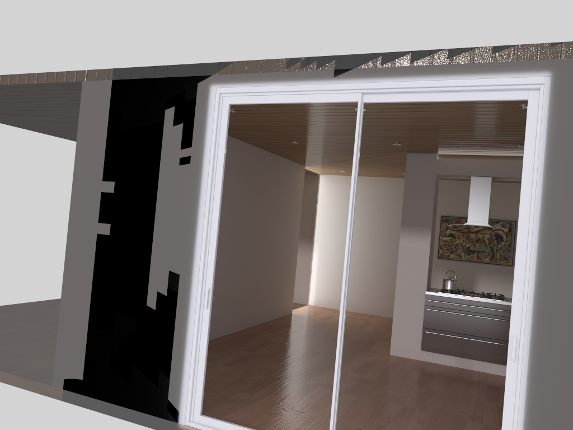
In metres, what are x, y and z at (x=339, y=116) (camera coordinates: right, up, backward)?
(0.52, 0.97, -4.89)

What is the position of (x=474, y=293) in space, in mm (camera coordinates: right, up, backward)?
(2414, -1011, -6382)

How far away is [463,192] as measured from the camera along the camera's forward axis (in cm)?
913

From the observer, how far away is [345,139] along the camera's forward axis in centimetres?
605

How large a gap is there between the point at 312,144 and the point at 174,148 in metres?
3.00

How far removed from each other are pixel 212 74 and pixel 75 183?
160cm

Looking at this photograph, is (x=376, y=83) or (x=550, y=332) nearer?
(x=550, y=332)

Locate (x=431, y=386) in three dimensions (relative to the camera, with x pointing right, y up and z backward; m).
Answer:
(1.56, -1.85, -5.35)

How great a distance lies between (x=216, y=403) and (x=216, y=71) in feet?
9.11

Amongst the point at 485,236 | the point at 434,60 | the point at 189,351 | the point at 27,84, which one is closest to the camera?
the point at 434,60

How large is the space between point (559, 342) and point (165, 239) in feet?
9.22

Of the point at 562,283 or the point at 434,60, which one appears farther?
the point at 434,60

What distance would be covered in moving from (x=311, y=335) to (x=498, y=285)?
374cm

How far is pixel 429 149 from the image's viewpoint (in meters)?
6.22

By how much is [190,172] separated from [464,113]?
2.42 m

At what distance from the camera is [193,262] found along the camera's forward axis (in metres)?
3.84

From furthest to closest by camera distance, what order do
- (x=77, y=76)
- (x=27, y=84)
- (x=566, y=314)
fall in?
1. (x=27, y=84)
2. (x=77, y=76)
3. (x=566, y=314)

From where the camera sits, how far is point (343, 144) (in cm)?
645

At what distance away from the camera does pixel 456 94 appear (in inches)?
125

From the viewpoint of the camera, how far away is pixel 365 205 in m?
9.85

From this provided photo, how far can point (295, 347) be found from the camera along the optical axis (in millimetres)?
6540

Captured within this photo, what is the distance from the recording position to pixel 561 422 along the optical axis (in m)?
2.80

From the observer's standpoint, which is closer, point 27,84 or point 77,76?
point 77,76
